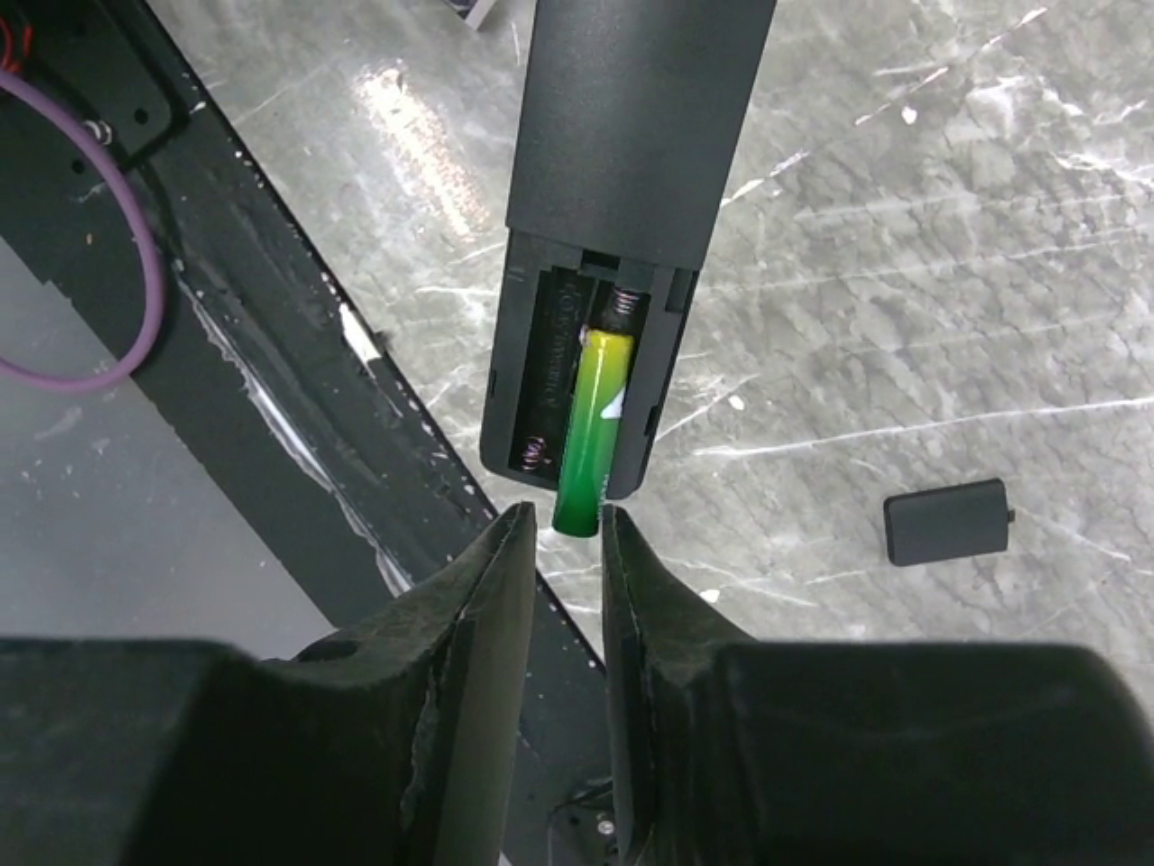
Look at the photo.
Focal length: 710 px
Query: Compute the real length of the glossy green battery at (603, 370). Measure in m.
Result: about 0.043 m
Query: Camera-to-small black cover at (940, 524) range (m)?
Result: about 0.348 m
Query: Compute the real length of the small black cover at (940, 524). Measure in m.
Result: about 0.061 m
